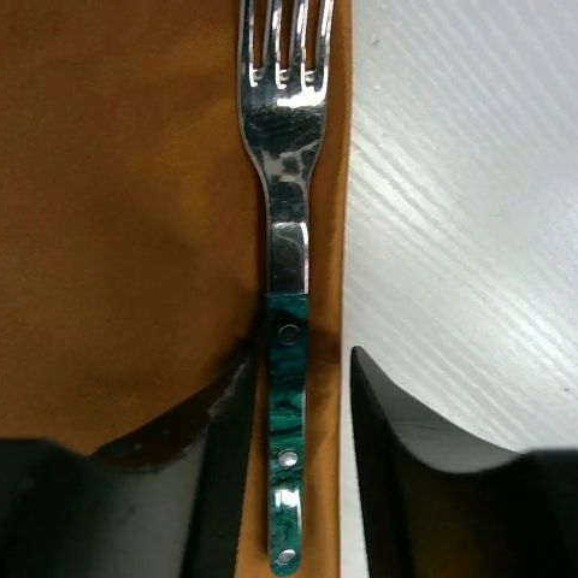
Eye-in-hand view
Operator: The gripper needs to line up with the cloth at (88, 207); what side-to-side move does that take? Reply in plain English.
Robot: The lateral move that lines the hand up with the cloth at (88, 207) is 5.5 centimeters to the left.
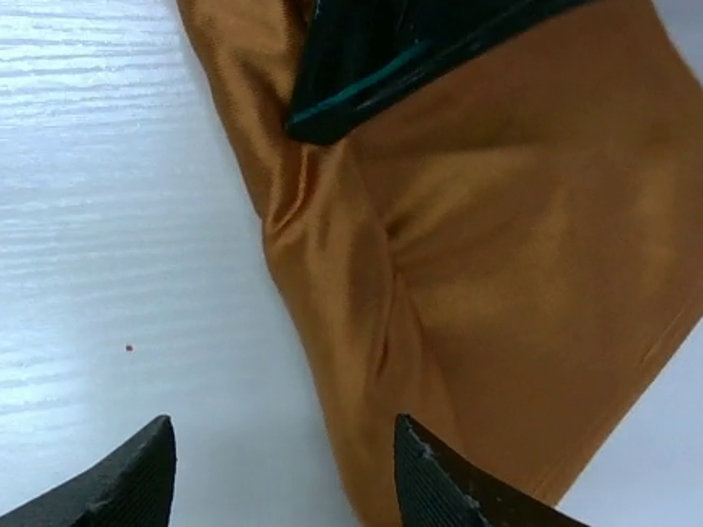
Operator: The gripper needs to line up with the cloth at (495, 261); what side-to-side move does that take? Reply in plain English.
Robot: The lateral move that lines the hand up with the cloth at (495, 261) is 7.0 centimeters to the right.
